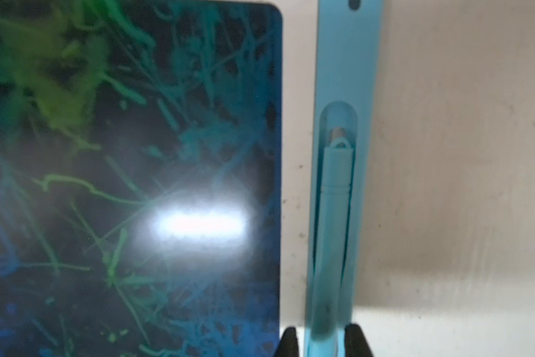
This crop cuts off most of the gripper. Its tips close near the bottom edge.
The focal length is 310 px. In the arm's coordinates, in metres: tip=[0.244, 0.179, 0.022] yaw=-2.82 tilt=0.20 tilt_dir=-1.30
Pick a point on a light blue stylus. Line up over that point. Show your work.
Light blue stylus: at (337, 157)
Going straight down, the gripper lands at: (314, 321)
Error right in the picture ≈ 0.006 m
Error up in the picture ≈ 0.054 m
Picture right, in the arm's axes = (cos(yaw), sin(yaw)) = (cos(-2.82), sin(-2.82)) = (-0.949, -0.316)
Picture up, in the arm's axes = (-sin(yaw), cos(yaw)) = (0.316, -0.949)
Move = error right × picture right + error up × picture up = 0.006 × (-0.949, -0.316) + 0.054 × (0.316, -0.949) = (0.011, -0.053) m
New position = tip + move = (0.244, 0.179) + (0.011, -0.053) = (0.255, 0.126) m
Length of the move = √(0.011² + (-0.053)²) = 0.054 m
Lined up before the move (within 0.02 m)? 0.054 ≥ 0.02, so no
